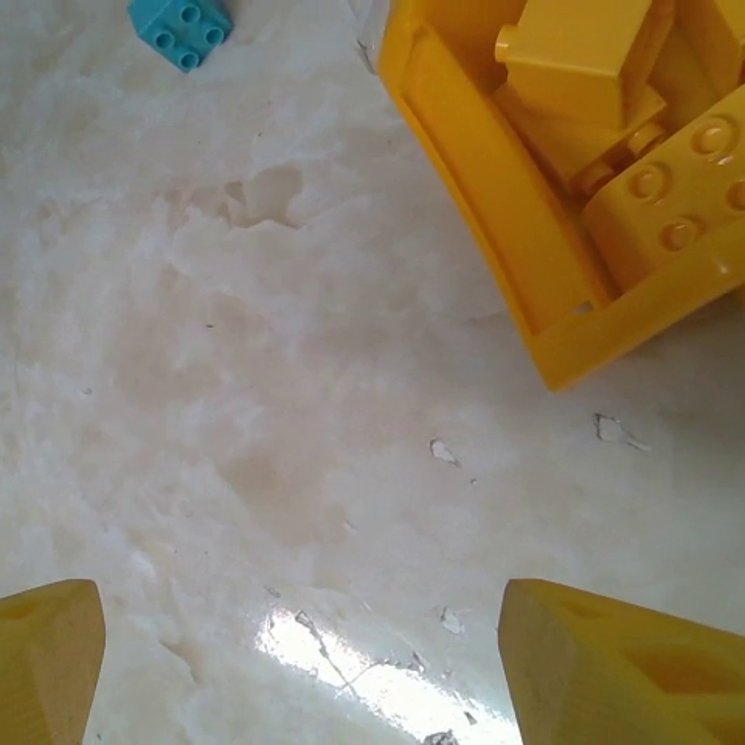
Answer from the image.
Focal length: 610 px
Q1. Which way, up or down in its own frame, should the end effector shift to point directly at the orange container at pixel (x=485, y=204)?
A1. Go up.

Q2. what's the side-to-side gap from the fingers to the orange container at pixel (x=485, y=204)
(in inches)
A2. 2.0 inches to the right, more or less.

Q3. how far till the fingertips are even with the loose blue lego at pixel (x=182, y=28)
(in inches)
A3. It's 9.4 inches.

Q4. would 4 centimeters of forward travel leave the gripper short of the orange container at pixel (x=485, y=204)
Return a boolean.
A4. True

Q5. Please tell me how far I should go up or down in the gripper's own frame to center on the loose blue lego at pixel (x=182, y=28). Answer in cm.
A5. Move 9.5 centimeters up.

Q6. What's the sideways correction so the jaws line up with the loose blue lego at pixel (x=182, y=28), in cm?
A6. My estimate is 5.1 centimeters to the left.

